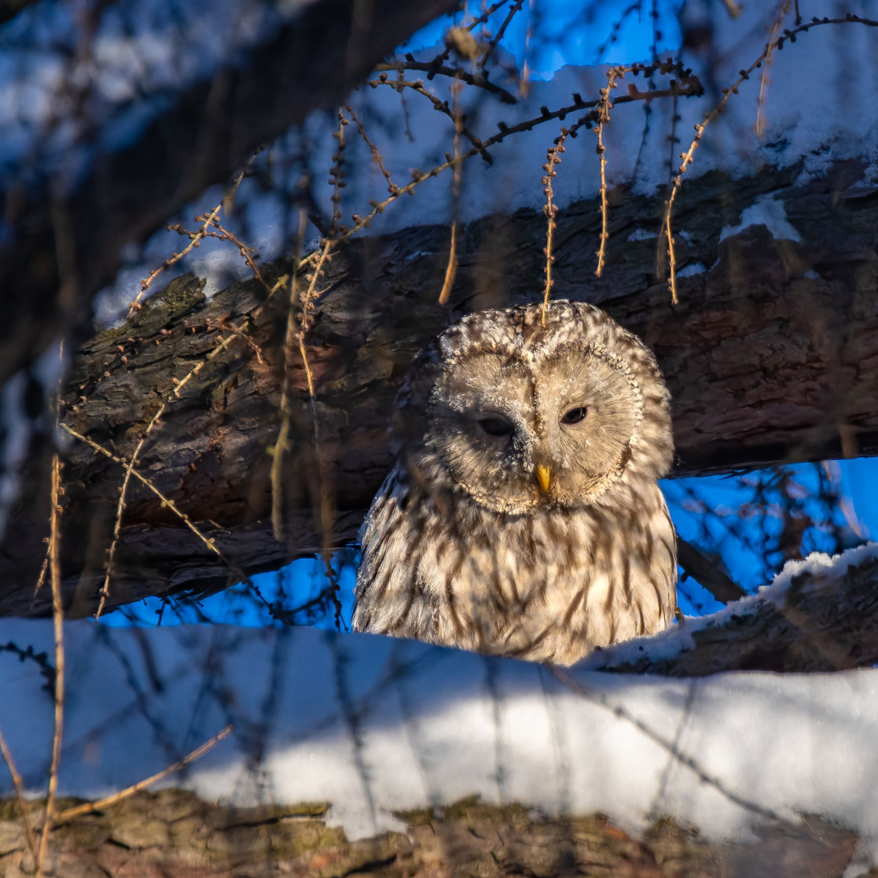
what is distance of the owl at [525, 492] to the camera
Give it in centimetres.
109.7 centimetres.

Depth estimate for the spot at pixel [245, 746], please. Give it in centimetres.
64.1 centimetres.

Need the closer of the spot at pixel [237, 415] and the thin twig at [546, 116] to the camera.
The thin twig at [546, 116].

Less than 170 centimetres between the lens and the spot at pixel [430, 105]?
Yes.

From this vantage point, how far off is the spot at pixel [804, 189] (centimetres)?
102.0 centimetres.

How far is the owl at [525, 492] from the thin twig at [546, 116] (centimetres)?
38.0 centimetres.

Let me check the distance from the spot at pixel [237, 415] to the spot at pixel [804, 189]. Give it in centimetres.
49.0 centimetres.

